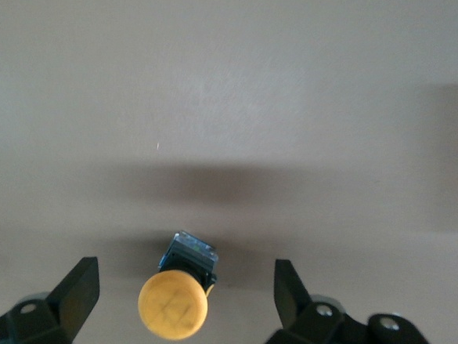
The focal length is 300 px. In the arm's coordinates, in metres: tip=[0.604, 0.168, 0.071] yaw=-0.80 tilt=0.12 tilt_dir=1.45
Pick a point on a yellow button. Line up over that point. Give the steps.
Yellow button: at (174, 305)
Where the gripper would land: (201, 230)
Gap right in the image ≈ -0.007 m
Gap up in the image ≈ -0.018 m
Image right, in the arm's axes = (cos(yaw), sin(yaw)) = (cos(-0.80), sin(-0.80)) = (0.697, -0.717)
Image up, in the arm's axes = (-sin(yaw), cos(yaw)) = (0.717, 0.697)
Move = gap right × image right + gap up × image up = -0.007 × (0.697, -0.717) + (-0.018) × (0.717, 0.697) = (-0.018, -0.008) m
Goal = tip + move = (0.604, 0.168) + (-0.018, -0.008) = (0.586, 0.160) m
Distance to move = √((-0.018)² + (-0.008)²) = 0.01970 m
Lined up before the move (within 0.02 m)? 0.01970 < 0.02, so yes
